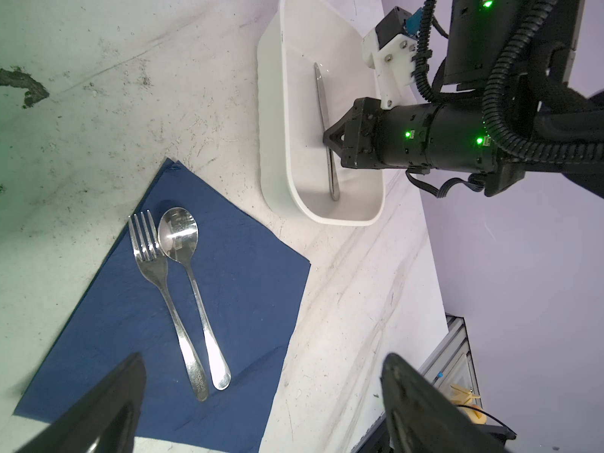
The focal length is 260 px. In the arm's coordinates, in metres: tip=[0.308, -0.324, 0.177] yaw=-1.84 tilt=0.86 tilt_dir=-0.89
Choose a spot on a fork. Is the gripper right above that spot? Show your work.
Fork: at (151, 260)
Spot straight below the gripper: (163, 318)
Error right in the picture ≈ -0.014 m
Error up in the picture ≈ 0.047 m
Picture right, in the arm's axes = (cos(yaw), sin(yaw)) = (cos(-1.84), sin(-1.84)) = (-0.266, -0.964)
Picture up, in the arm's axes = (-sin(yaw), cos(yaw)) = (0.964, -0.266)
Move = error right × picture right + error up × picture up = -0.014 × (-0.266, -0.964) + 0.047 × (0.964, -0.266) = (0.049, 0.001) m
Target = tip + move = (0.308, -0.324) + (0.049, 0.001) = (0.357, -0.323) m
Length of the move = √(0.049² + 0.001²) = 0.049 m
Lined up (within 0.02 m)? 0.049 ≥ 0.02, so no
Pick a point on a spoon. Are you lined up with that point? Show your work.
Spoon: at (176, 231)
Spot straight below the gripper: (163, 318)
Error right in the picture ≈ 0.001 m
Error up in the picture ≈ 0.069 m
Picture right, in the arm's axes = (cos(yaw), sin(yaw)) = (cos(-1.84), sin(-1.84)) = (-0.266, -0.964)
Picture up, in the arm's axes = (-sin(yaw), cos(yaw)) = (0.964, -0.266)
Move = error right × picture right + error up × picture up = 0.001 × (-0.266, -0.964) + 0.069 × (0.964, -0.266) = (0.066, -0.019) m
Target = tip + move = (0.308, -0.324) + (0.066, -0.019) = (0.374, -0.343) m
Length of the move = √(0.066² + (-0.019)²) = 0.069 m
Lined up (within 0.02 m)? 0.069 ≥ 0.02, so no
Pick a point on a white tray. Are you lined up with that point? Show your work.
White tray: at (307, 35)
Spot straight below the gripper: (163, 318)
Error right in the picture ≈ 0.150 m
Error up in the picture ≈ 0.325 m
Picture right, in the arm's axes = (cos(yaw), sin(yaw)) = (cos(-1.84), sin(-1.84)) = (-0.266, -0.964)
Picture up, in the arm's axes = (-sin(yaw), cos(yaw)) = (0.964, -0.266)
Move = error right × picture right + error up × picture up = 0.150 × (-0.266, -0.964) + 0.325 × (0.964, -0.266) = (0.273, -0.231) m
Target = tip + move = (0.308, -0.324) + (0.273, -0.231) = (0.581, -0.555) m
Length of the move = √(0.273² + (-0.231)²) = 0.358 m
Lined up (within 0.02 m)? 0.358 ≥ 0.02, so no
